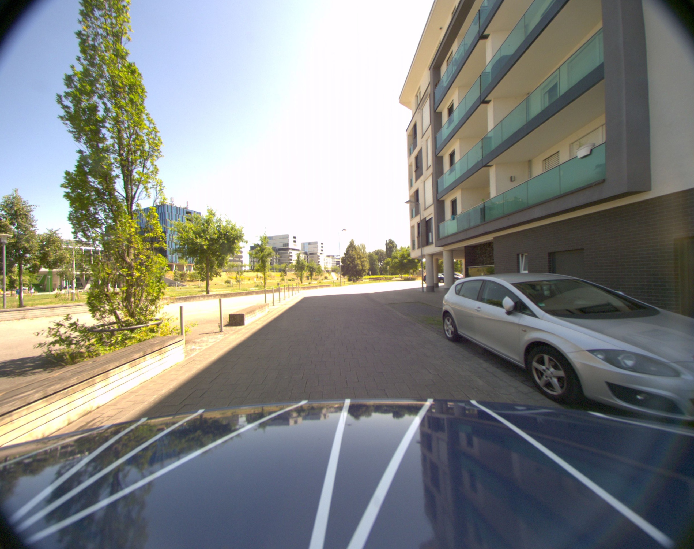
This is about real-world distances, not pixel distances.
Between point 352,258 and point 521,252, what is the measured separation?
3571cm

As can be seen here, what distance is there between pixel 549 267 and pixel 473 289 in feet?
18.7

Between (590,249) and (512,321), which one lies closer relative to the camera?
(512,321)

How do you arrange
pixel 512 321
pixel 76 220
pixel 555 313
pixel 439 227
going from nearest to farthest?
pixel 512 321
pixel 555 313
pixel 76 220
pixel 439 227

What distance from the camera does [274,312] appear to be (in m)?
11.5

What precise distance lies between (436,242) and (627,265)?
1023cm

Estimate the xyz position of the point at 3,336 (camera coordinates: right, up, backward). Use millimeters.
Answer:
(-10671, -1839, -7535)

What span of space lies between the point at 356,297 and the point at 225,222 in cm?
1184

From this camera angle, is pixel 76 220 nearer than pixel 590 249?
Yes

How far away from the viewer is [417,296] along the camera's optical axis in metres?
16.5

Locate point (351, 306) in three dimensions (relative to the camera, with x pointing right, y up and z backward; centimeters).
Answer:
(16, -151, -1256)

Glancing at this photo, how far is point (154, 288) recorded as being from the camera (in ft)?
17.5

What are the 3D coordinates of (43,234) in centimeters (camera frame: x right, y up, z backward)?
(-2079, 292, -1664)

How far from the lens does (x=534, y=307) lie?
4.54 m

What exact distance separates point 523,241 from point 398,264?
41858mm

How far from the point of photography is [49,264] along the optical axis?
17.5m

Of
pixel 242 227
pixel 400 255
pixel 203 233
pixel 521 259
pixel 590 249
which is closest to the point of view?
pixel 590 249

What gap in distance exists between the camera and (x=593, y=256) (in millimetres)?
6812

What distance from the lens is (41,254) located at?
687 inches

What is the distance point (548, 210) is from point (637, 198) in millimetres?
1948

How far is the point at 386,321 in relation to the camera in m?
8.46

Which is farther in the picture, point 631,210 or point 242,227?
point 242,227

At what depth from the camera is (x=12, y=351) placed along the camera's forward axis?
239 inches
